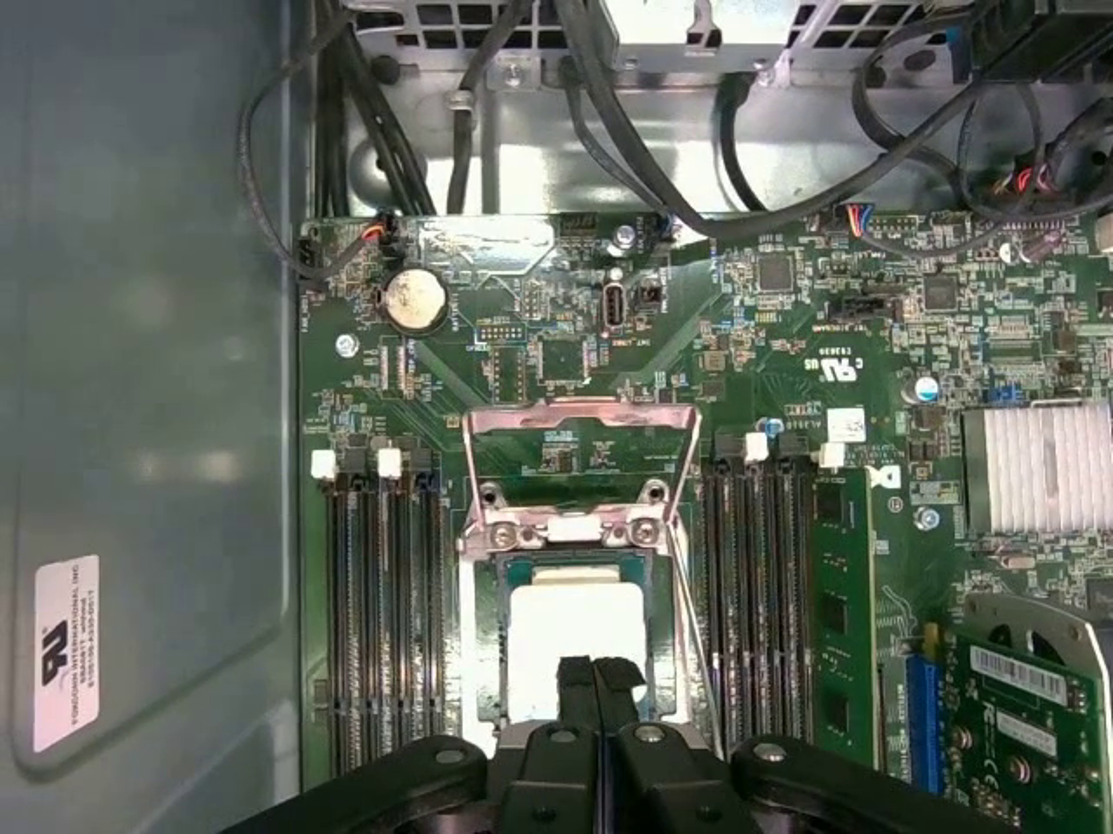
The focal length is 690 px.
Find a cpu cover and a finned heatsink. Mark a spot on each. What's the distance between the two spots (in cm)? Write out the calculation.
Cpu cover: pixel (583, 419), depth ≈ 23.4 cm
Finned heatsink: pixel (1035, 471), depth ≈ 22.6 cm
Offset across the image ≈ 15.0 cm
Depth offset = 23.4 - 22.6 = 0.8 cm
Straight-line distance = sqrt(offset across the image^2 + depth offset^2) = sqrt(15.0^2 + 0.8^2) = 15.0 cm
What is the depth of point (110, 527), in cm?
13.1
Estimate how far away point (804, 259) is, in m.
0.238
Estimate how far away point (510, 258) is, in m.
0.235
